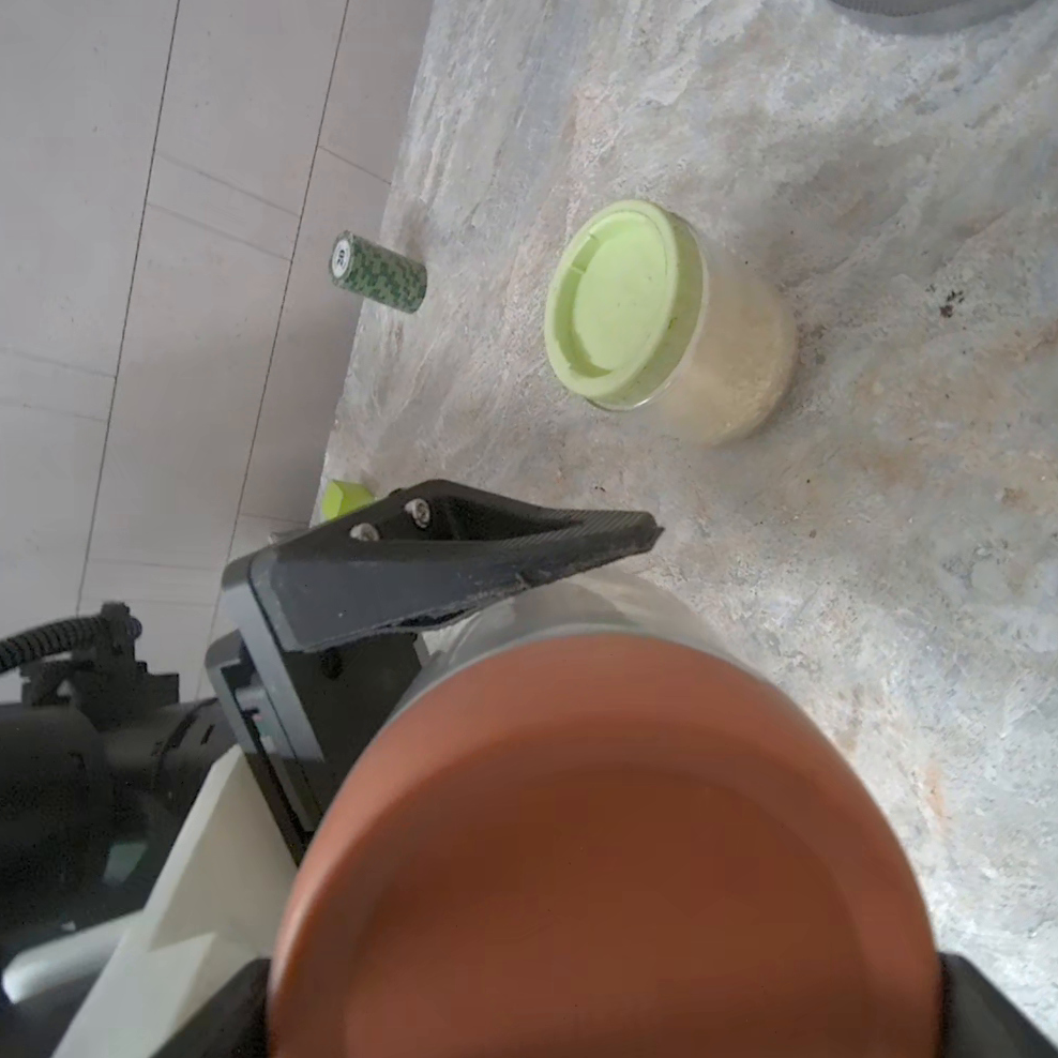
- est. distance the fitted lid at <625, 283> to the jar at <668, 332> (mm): 35
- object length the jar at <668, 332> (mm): 125
